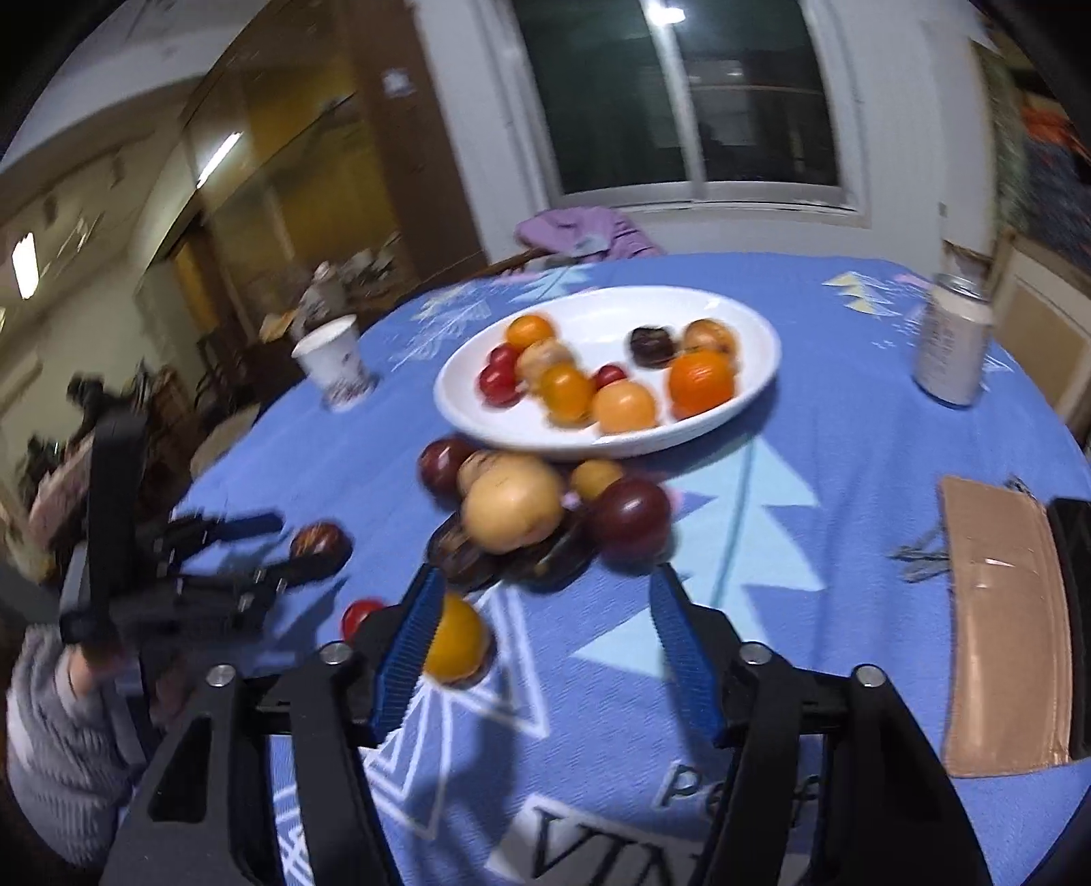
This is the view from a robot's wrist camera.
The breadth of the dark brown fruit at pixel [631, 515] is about 3.5 cm.
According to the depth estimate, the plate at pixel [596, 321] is 38.4 cm from the camera.
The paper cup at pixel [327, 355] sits 36.7 cm from the camera.
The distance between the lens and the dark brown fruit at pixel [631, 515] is 17.2 cm.
